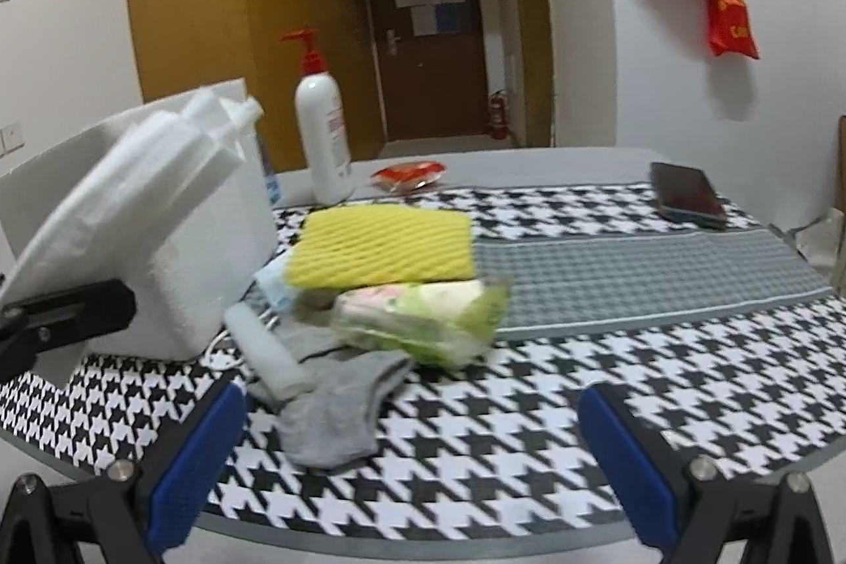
direction to move the green tissue pack to reach the white tube, left or right: left
the depth move for the pump bottle to reach the blue face mask, relative to the camera, is closer
Pushing the pump bottle to the green tissue pack moves it, in depth from the camera, closer
The side of the image the black phone must move toward to reach the pump bottle is the left.
depth from camera, the white tube vs the red snack packet: closer
the on-screen vertical direction for getting the box near x=207, y=269 to the grey sock is down
